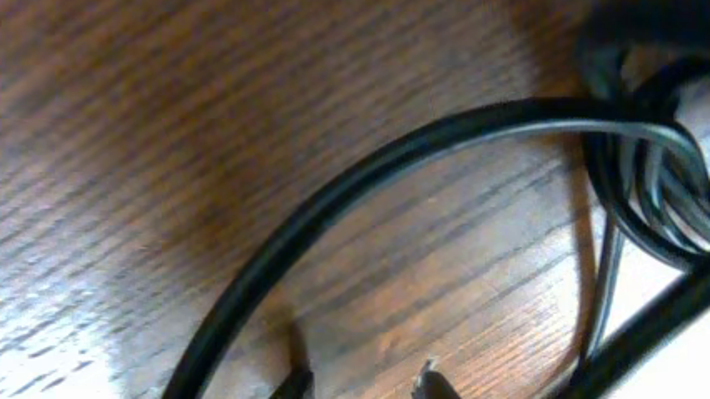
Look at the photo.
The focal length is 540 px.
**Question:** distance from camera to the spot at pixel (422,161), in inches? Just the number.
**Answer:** 3

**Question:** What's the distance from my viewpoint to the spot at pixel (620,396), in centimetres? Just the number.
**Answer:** 14

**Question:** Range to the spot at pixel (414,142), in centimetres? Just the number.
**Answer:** 8

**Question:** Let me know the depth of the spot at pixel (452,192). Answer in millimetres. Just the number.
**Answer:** 85

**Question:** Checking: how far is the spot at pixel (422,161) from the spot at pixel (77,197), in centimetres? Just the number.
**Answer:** 4

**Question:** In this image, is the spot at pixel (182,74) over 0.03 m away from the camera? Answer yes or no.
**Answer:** Yes

